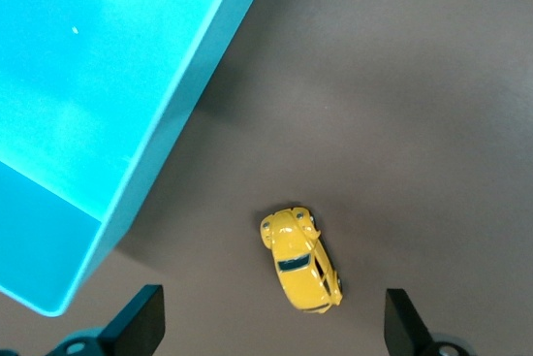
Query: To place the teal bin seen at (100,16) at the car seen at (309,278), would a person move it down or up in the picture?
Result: down
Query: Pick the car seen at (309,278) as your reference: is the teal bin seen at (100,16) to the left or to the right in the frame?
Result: left
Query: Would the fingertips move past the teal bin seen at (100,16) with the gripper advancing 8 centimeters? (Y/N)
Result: N
